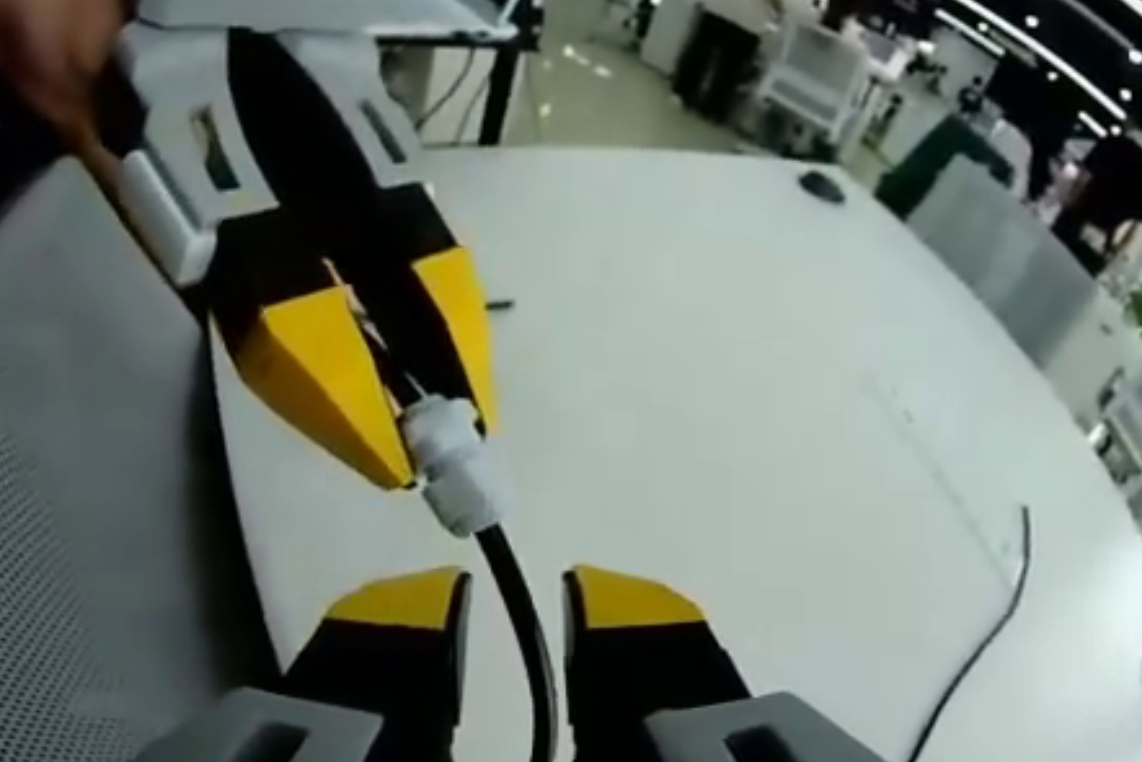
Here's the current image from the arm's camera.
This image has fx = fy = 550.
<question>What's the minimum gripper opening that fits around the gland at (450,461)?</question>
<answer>About 1.6 centimetres.</answer>
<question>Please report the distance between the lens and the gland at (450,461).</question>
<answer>About 11.2 centimetres.</answer>
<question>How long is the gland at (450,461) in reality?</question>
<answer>About 3.2 centimetres.</answer>
